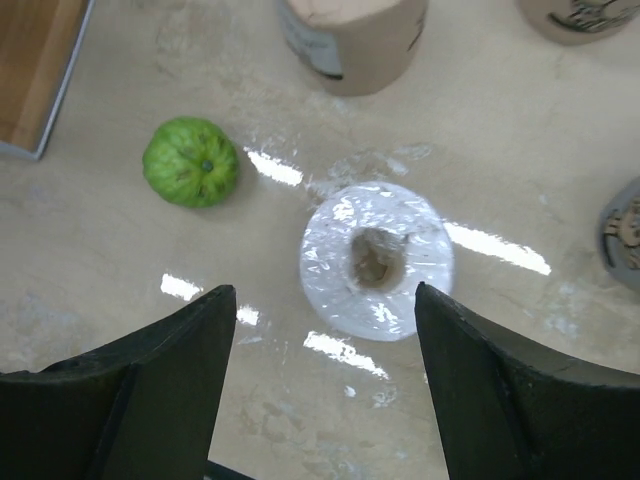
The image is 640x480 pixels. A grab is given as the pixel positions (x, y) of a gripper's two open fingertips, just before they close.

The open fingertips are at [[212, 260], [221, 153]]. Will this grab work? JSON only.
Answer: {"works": false, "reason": "finger_hits_object"}

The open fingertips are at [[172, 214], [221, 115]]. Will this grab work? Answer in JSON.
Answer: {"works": true}

